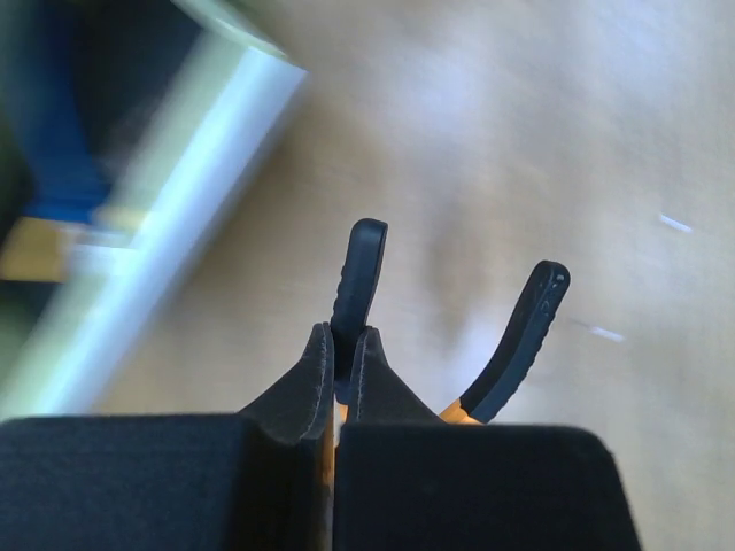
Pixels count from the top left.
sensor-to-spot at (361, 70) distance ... 30 cm.
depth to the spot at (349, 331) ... 13 cm.
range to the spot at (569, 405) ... 28 cm.
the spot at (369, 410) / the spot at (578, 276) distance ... 23 cm.
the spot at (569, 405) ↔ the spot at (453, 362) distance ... 8 cm.
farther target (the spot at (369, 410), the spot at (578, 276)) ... The spot at (578, 276).
